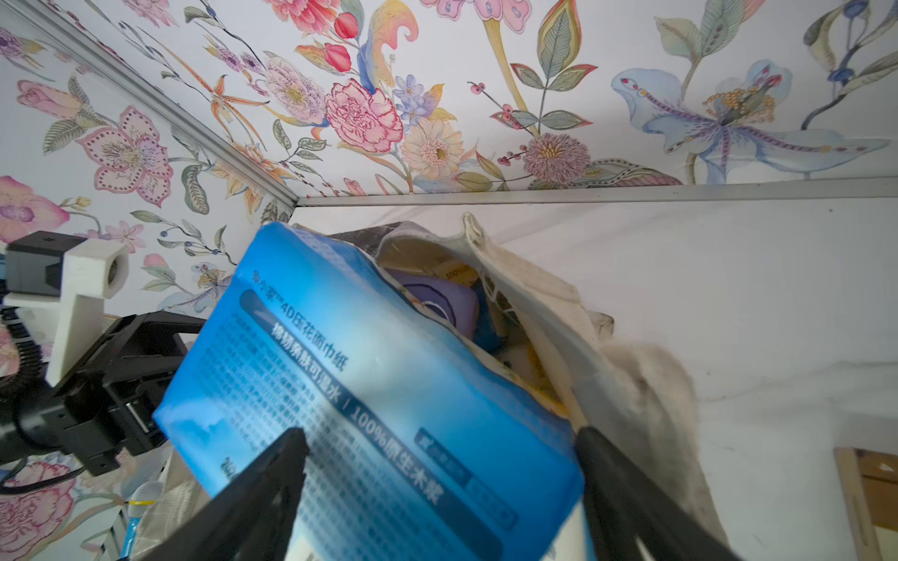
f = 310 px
What's the horizontal offset of the blue pack at (x=444, y=472) from the tool tip in this view, in centimetres? 0.1 centimetres right
